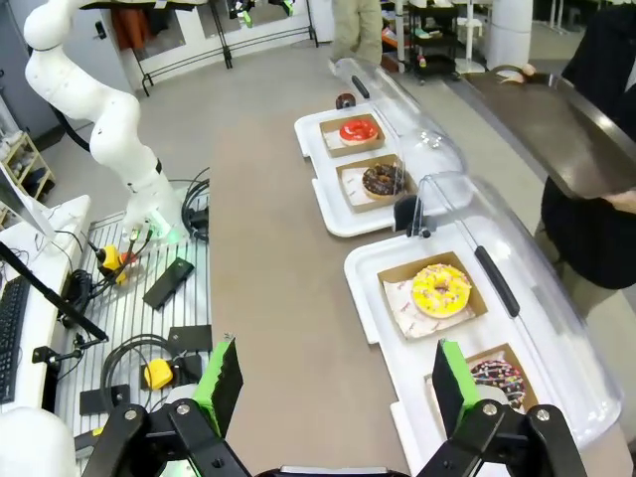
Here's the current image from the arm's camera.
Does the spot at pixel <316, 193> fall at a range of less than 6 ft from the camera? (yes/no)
Yes
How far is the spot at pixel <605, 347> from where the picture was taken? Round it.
4 ft
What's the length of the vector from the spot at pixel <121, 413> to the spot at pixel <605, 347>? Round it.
6 ft
